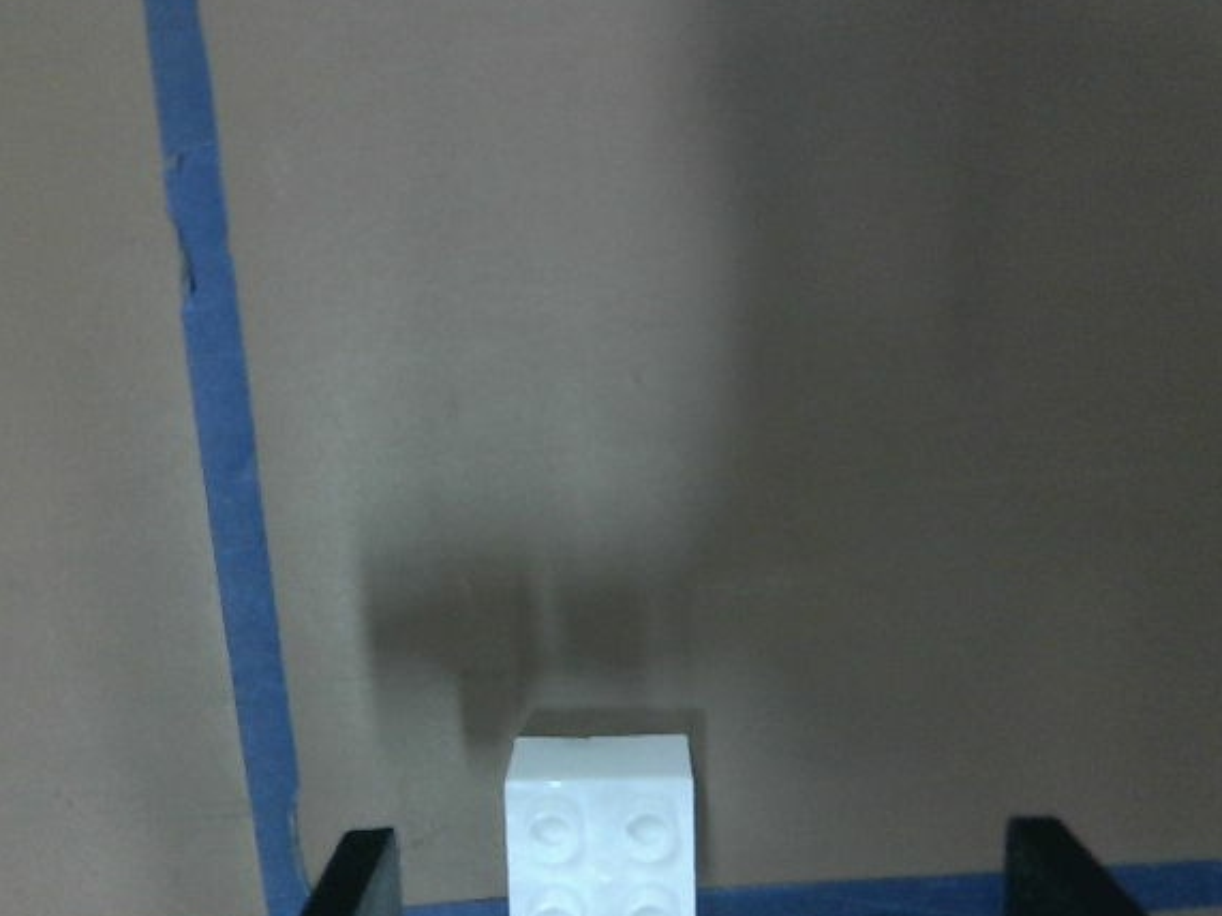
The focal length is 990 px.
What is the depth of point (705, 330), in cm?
17.8
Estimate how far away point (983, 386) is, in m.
0.178
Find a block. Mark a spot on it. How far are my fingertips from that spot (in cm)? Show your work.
Where the fingertips would meet: at (694, 845), depth ≈ 16.0 cm
Block: at (600, 807), depth ≈ 16.9 cm
Ahead = object depth - fingertip depth = 16.9 - 16.0 = 0.9 cm
Right of the fingertips ≈ -1.5 cm
Down from the fingertips ≈ -0.3 cm
Straight-line distance = sqrt(ahead^2 + right^2 + down^2) = sqrt(0.9^2 + (-1.5)^2 + (-0.3)^2) = 1.8 cm
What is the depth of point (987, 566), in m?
0.183
